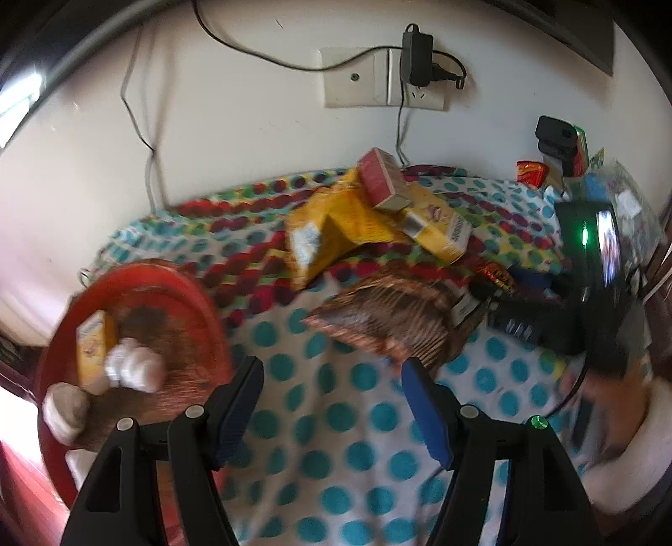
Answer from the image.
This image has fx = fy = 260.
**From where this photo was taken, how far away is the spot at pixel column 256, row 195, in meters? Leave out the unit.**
0.347

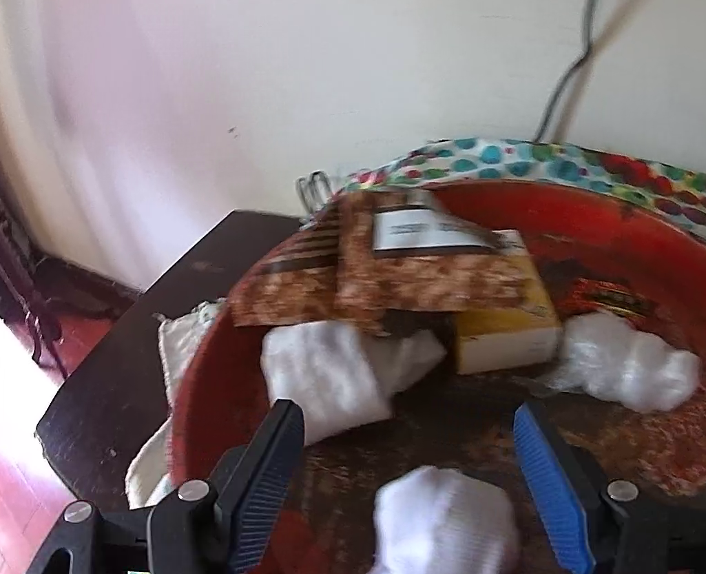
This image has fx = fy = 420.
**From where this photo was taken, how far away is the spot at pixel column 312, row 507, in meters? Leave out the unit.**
0.170

